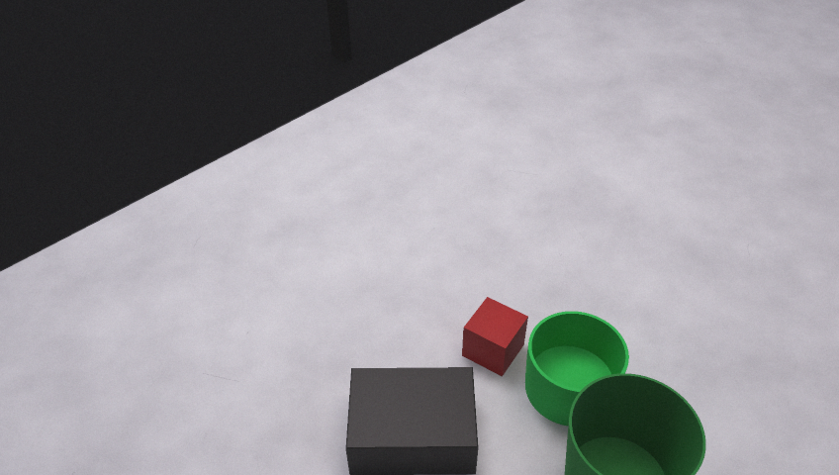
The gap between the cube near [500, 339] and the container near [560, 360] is 0.01 m.
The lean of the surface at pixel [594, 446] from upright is 90 degrees.
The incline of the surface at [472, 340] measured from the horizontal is 90 degrees.
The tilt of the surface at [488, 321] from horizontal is 0 degrees.
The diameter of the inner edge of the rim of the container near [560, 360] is 0.06 m.
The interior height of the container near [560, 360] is 0.03 m.
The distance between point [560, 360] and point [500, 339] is 0.05 m.
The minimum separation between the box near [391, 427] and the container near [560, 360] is 0.03 m.
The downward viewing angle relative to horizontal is 45 degrees.
